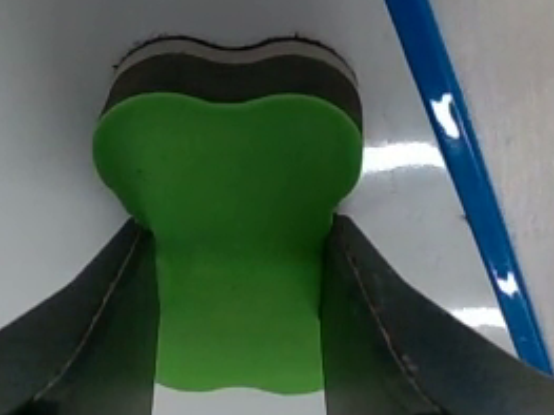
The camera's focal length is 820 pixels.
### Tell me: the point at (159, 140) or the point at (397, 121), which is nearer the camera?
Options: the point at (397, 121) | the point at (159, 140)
the point at (159, 140)

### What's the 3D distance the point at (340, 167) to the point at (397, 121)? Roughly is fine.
1 in

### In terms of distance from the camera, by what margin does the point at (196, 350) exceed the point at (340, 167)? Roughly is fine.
1 in

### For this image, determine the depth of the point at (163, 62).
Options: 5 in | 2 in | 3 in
5 in

